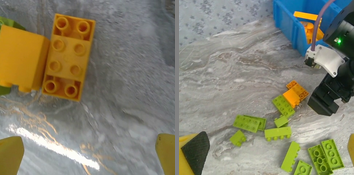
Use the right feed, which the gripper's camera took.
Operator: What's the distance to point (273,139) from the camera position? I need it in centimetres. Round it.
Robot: 36
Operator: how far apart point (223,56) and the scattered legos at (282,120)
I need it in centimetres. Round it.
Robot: 32
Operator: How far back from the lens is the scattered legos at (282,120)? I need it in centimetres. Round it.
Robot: 35
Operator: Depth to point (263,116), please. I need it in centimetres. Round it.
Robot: 39
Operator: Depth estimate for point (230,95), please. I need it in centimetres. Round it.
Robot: 44
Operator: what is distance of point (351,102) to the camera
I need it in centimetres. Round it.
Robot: 40
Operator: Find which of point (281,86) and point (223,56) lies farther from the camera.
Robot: point (223,56)
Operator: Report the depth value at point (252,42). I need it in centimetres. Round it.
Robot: 55
